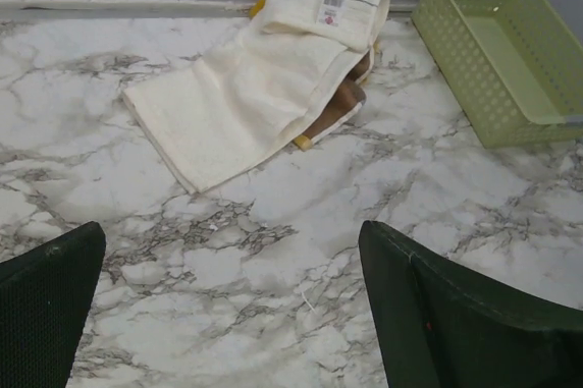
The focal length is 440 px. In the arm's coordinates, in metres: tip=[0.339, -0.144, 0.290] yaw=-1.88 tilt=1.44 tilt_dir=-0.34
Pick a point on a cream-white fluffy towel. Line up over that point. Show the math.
Cream-white fluffy towel: at (222, 109)
Spot straight below the gripper: (159, 364)
Gap right in the image ≈ 0.043 m
Gap up in the image ≈ 0.278 m
Image right, in the arm's axes = (cos(yaw), sin(yaw)) = (cos(-1.88), sin(-1.88)) = (-0.304, -0.953)
Image up, in the arm's axes = (-sin(yaw), cos(yaw)) = (0.953, -0.304)
Move = gap right · image right + gap up · image up = 0.043 · (-0.304, -0.953) + 0.278 · (0.953, -0.304) = (0.252, -0.125) m
Goal = tip + move = (0.339, -0.144) + (0.252, -0.125) = (0.591, -0.269) m
Length of the move = √(0.252² + (-0.125)²) = 0.281 m
Already lined up (within 0.02 m)? 0.281 ≥ 0.02, so no
